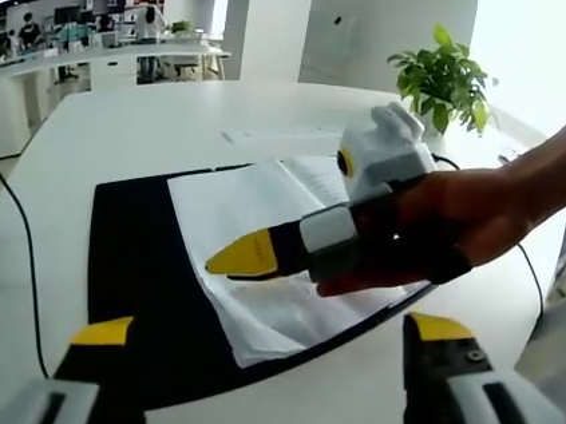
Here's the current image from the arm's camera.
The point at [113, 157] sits 421 mm from the camera.
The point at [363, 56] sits 2790 mm from the camera.
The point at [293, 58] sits 2816 mm from the camera.
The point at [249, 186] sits 399 mm from the camera.
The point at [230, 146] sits 513 mm from the camera.
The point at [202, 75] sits 3258 mm from the camera.
